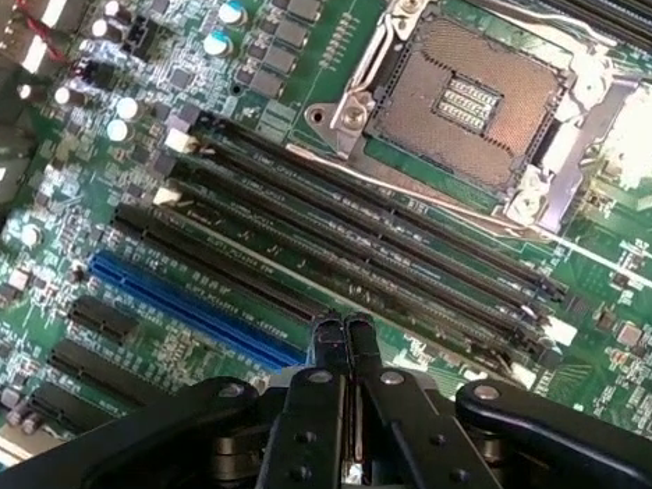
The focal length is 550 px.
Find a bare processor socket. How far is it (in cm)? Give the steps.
Location: (464, 105)
Opposite edges: (362, 55), (597, 141)
Span in pixels = √((597 - 362)² + (141 - 55)²) = 250 px
True span ≈ 8.6 cm
Depth = focal length · true span / span in pixels = 550 · 8.6 / 250 = 18.9 cm
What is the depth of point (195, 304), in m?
0.209
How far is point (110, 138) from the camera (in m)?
0.214
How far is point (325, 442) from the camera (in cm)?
8.4
